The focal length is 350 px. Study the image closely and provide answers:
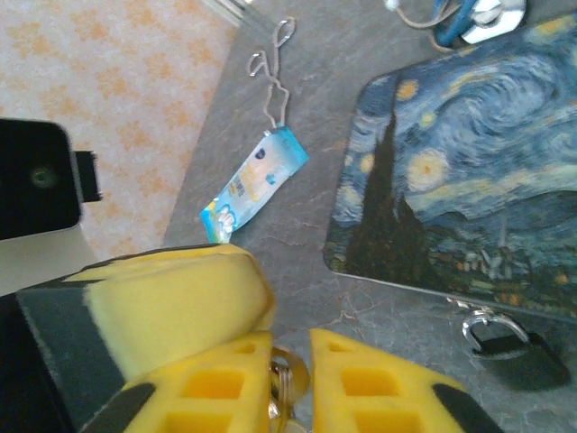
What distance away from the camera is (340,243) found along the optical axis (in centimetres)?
20.6

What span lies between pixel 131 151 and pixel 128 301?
645mm

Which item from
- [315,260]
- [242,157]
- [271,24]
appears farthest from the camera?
[271,24]

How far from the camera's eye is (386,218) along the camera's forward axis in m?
0.187

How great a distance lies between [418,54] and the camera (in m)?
0.306

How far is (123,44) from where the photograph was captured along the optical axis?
626 millimetres

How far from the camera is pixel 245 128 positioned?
1.689ft

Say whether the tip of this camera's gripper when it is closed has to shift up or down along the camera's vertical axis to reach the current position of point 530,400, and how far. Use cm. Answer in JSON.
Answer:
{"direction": "down", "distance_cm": 6.0}

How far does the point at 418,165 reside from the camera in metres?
0.181

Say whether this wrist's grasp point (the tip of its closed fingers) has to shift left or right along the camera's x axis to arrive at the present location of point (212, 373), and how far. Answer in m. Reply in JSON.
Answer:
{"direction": "left", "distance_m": 0.017}

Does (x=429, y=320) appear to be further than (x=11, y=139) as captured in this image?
Yes

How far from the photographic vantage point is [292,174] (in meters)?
0.390

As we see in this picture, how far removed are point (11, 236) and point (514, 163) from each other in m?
0.193

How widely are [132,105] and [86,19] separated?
14.9 cm

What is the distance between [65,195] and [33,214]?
1.3cm

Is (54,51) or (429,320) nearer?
(429,320)

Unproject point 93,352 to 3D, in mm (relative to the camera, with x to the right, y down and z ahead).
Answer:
(-47, 33, 83)

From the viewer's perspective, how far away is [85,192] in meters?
0.144

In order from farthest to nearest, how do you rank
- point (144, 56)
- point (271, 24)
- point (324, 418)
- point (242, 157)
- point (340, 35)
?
point (144, 56) > point (271, 24) > point (242, 157) > point (340, 35) > point (324, 418)

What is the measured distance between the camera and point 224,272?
0.085m

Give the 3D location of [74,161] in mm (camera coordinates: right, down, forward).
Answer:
(-87, -21, 140)

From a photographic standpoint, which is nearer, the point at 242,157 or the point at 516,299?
the point at 516,299

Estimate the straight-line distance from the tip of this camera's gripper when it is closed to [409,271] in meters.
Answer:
0.093

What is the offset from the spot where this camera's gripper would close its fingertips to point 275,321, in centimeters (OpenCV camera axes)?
(-1.6, 6.9, 24.5)

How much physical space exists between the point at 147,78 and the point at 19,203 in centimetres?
61.6

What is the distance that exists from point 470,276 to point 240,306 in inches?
4.20

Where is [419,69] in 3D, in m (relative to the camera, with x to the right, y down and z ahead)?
(0.073, -0.082, 0.200)
